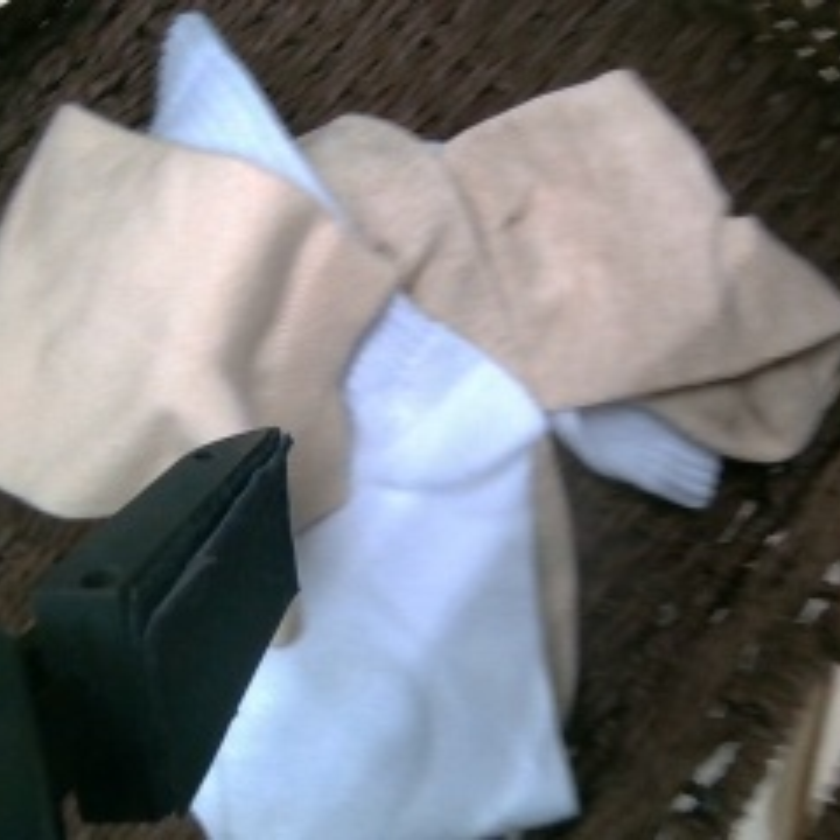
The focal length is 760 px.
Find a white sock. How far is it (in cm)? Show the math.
Location: (621, 439)
Opposite edges: (551, 413), (714, 478)
Size in pixels = √((714 − 551)² + (478 − 413)²) = 175 px
Actual size ≈ 4.7 cm
Depth = focal length × actual size ÷ size in pixels = 760 × 4.7 ÷ 175 = 20.4 cm
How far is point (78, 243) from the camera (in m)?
0.154
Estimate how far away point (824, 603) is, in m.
0.154
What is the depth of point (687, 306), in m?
0.191
